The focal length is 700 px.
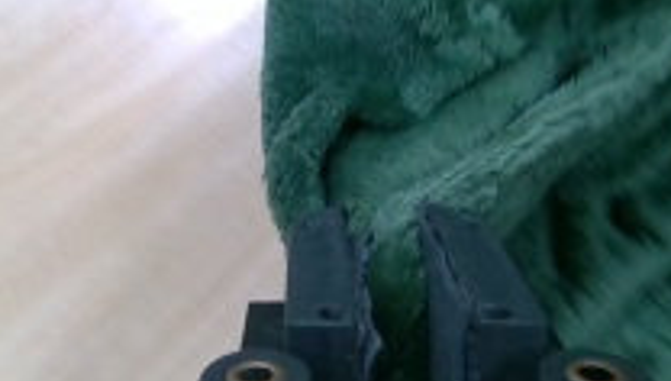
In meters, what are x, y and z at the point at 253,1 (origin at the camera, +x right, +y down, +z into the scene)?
(-0.035, -0.078, 0.295)

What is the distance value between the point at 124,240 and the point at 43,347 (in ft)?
0.141

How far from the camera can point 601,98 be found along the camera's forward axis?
4.48 inches

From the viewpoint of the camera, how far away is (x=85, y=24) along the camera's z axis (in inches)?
11.72

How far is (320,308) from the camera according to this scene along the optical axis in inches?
3.11

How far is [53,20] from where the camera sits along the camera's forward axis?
0.301m

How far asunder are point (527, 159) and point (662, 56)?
0.036 metres

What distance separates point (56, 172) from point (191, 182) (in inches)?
2.07

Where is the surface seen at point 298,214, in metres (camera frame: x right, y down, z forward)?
(-0.006, 0.004, 0.104)

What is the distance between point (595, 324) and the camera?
0.587 ft

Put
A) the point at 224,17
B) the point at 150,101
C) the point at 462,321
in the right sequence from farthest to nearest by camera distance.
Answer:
the point at 224,17 > the point at 150,101 > the point at 462,321

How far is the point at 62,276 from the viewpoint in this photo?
9.03 inches

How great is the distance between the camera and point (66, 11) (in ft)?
0.995

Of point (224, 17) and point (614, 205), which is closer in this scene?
point (614, 205)

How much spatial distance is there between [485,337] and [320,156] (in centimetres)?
4.4

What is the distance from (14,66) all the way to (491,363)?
0.269 metres

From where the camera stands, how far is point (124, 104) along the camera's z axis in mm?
270

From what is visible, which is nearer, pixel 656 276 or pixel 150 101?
pixel 656 276

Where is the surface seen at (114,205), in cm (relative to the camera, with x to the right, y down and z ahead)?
(-7.8, 0.5, 24.3)

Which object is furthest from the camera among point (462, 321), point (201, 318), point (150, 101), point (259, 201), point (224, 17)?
point (224, 17)

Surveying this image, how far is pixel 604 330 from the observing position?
178 millimetres

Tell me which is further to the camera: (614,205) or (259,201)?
(259,201)

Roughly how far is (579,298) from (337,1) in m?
0.108
